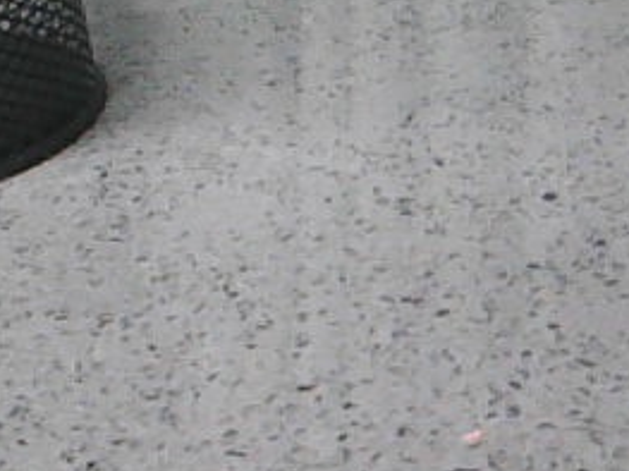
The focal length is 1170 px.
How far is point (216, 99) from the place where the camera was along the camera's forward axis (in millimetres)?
289

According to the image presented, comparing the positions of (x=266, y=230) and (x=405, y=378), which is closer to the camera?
(x=405, y=378)

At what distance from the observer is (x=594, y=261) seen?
0.22m

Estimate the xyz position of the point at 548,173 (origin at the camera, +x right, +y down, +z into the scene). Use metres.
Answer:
(0.050, -0.013, 0.246)

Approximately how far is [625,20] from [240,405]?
165 mm

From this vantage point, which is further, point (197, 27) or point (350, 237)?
point (197, 27)

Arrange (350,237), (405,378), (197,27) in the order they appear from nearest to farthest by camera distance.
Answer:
1. (405,378)
2. (350,237)
3. (197,27)

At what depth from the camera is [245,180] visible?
25.6 cm

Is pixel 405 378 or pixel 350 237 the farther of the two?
pixel 350 237

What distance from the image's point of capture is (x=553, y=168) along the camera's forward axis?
9.72 inches

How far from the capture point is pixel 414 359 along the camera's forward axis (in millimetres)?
200

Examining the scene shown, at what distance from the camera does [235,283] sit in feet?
0.73

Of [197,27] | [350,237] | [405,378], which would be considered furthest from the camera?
[197,27]

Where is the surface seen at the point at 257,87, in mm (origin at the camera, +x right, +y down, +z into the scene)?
(-14, -36, 292)

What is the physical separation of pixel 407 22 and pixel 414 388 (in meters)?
0.15

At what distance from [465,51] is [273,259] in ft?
0.32

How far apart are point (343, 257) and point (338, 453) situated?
0.177 ft

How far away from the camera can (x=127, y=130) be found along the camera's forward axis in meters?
0.28

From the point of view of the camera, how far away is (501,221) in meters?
0.23

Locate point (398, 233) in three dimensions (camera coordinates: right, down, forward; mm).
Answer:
(17, 0, 233)

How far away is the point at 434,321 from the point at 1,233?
3.79 inches

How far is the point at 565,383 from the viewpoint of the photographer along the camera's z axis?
7.53 inches
